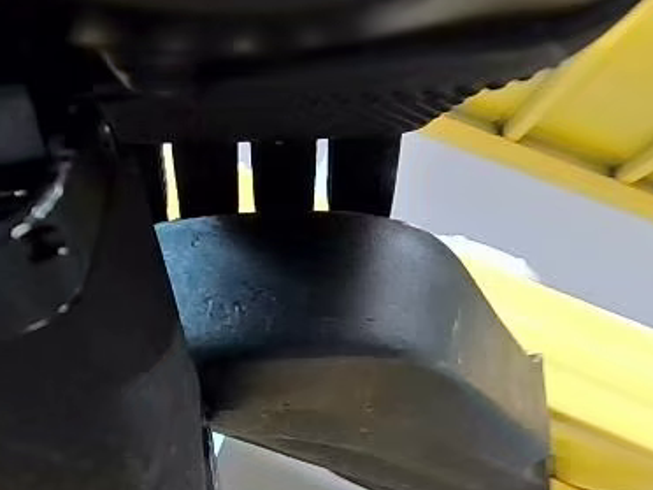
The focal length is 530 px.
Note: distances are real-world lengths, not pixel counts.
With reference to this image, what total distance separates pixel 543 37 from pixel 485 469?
0.316 ft

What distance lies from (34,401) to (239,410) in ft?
0.134

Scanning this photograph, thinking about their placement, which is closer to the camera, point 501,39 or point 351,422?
point 501,39

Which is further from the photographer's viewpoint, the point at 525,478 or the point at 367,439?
the point at 525,478

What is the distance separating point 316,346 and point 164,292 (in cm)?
3.0

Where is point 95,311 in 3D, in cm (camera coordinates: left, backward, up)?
(2.8, -6.1, -0.8)

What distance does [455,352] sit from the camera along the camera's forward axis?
0.338 feet

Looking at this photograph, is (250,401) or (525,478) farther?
(525,478)

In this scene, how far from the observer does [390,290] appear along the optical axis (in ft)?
0.329

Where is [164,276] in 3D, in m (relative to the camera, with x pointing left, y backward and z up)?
(0.024, -0.074, -0.004)

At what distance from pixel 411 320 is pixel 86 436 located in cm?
5.9

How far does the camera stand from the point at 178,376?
0.256ft

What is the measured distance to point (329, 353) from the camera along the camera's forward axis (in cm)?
9.2

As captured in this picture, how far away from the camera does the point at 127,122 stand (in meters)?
0.063

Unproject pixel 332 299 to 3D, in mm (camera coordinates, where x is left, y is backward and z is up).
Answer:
(-1, -97, -10)

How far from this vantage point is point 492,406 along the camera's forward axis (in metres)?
0.113

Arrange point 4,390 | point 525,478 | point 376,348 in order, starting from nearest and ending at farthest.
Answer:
1. point 4,390
2. point 376,348
3. point 525,478

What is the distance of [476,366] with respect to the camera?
108mm

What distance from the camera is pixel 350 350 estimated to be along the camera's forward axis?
0.092m

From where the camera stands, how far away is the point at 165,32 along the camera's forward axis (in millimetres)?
53

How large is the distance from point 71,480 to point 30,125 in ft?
0.166

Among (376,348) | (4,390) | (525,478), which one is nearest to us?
(4,390)
